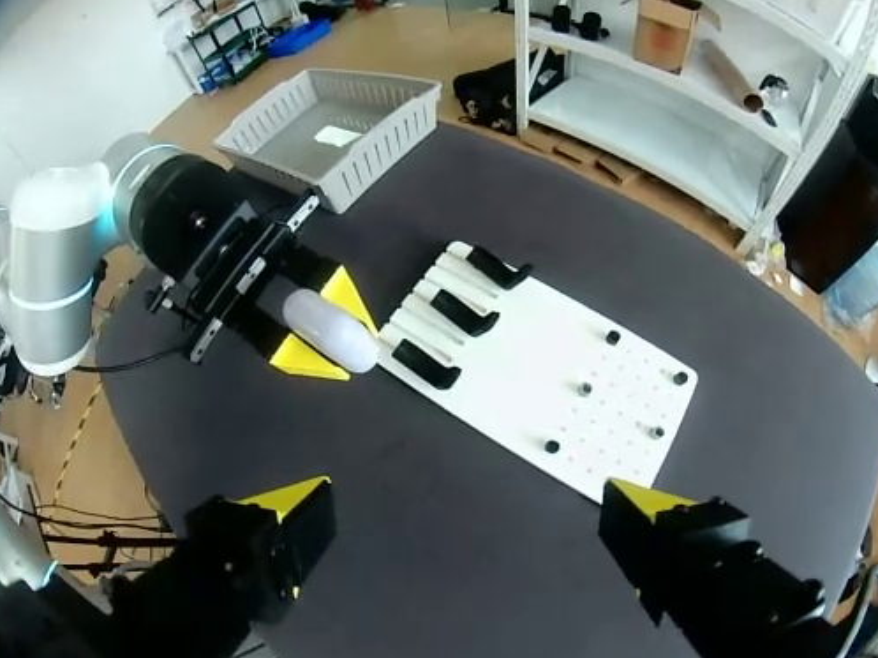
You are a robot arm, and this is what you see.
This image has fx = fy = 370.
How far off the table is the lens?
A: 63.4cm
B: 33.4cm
B: 33.4cm
